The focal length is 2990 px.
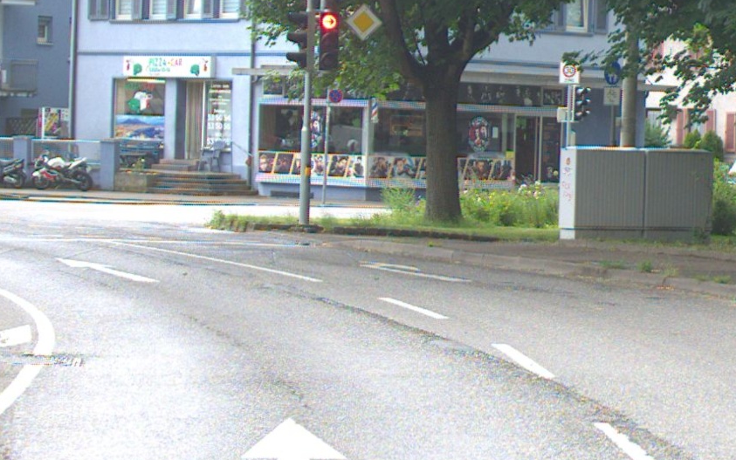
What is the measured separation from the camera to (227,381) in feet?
59.6

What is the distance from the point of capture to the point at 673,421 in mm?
16110

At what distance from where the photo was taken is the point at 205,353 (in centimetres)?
2041

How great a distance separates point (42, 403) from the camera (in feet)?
54.4

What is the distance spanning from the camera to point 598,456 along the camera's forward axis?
14.3 metres

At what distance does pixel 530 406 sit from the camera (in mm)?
17010

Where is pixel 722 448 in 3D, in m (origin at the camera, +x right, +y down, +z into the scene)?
(1.75, 1.07, 14.73)

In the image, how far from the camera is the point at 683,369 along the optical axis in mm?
19294

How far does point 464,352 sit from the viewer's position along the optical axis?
68.9ft

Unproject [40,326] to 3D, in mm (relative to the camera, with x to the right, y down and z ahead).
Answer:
(-2496, 731, 23019)

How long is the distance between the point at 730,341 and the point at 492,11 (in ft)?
89.9

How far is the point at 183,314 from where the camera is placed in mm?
24422

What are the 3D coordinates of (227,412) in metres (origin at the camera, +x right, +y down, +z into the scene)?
(-0.76, 0.98, 16.23)
